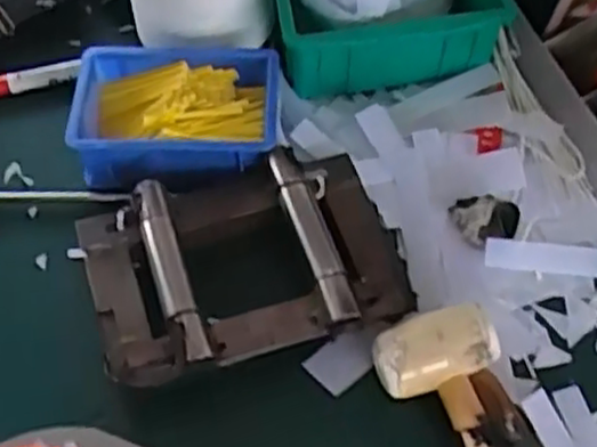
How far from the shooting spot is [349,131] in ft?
2.047

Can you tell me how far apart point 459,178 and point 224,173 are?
17.1 centimetres

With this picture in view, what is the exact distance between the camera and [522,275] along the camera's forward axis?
0.573 meters

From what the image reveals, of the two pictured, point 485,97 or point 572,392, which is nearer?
point 572,392

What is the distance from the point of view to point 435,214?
1.948ft

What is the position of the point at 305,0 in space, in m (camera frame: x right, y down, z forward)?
(0.005, -0.167, 0.622)

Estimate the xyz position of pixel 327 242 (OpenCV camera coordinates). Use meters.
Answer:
(0.019, 0.013, 0.561)

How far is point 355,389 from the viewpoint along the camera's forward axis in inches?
20.85

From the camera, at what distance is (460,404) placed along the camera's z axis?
1.645 ft

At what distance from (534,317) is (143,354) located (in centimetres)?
26.0

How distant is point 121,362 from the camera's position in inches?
20.42

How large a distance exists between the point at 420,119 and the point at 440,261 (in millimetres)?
120

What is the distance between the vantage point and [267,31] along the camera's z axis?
2.180ft

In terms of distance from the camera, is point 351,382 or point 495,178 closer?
point 351,382

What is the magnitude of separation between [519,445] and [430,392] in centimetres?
6.0

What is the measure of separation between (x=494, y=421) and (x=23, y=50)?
0.458 metres

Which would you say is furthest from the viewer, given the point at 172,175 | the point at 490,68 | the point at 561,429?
the point at 490,68

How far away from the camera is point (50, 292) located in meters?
0.593

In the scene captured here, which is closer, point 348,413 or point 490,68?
point 348,413

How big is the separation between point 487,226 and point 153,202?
228 mm

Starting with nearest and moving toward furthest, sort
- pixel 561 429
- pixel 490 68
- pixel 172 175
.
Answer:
pixel 561 429, pixel 172 175, pixel 490 68

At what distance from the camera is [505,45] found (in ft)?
2.123

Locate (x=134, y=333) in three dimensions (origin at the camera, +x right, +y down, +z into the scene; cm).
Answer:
(-10.4, 7.0, 52.7)
